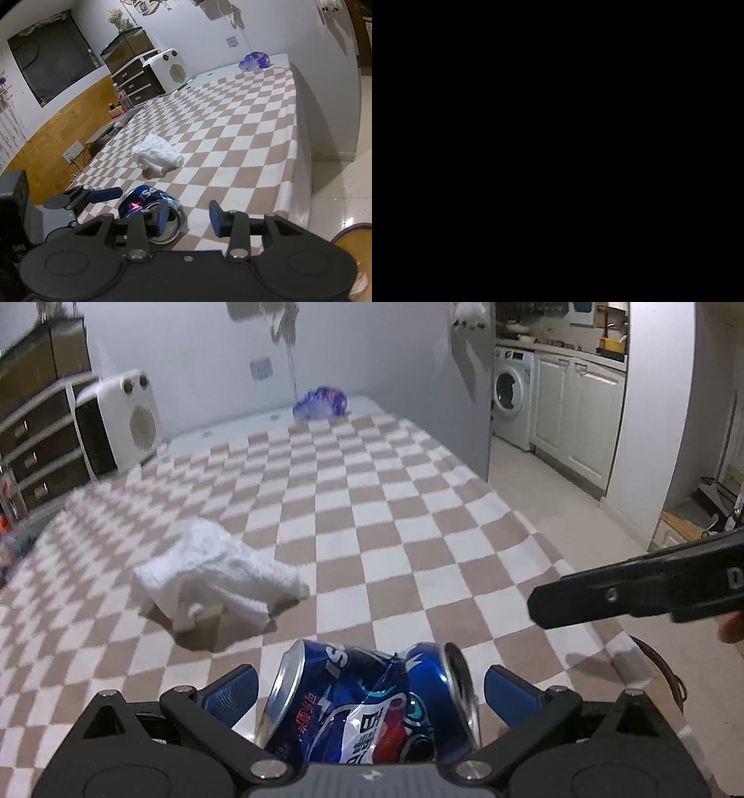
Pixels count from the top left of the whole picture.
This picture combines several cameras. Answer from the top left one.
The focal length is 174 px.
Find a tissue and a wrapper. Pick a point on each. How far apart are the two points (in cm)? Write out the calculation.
Tissue: at (157, 157), depth ≈ 33.1 cm
Wrapper: at (256, 60), depth ≈ 53.9 cm
Difference across the image ≈ 48.5 cm
Depth difference = 53.9 - 33.1 = 20.8 cm
Total distance = √(difference across the image² + depth difference²) = √(48.5² + 20.8²) = 52.8 cm
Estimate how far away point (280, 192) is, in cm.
18.1
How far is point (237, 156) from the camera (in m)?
0.279
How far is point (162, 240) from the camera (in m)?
0.202
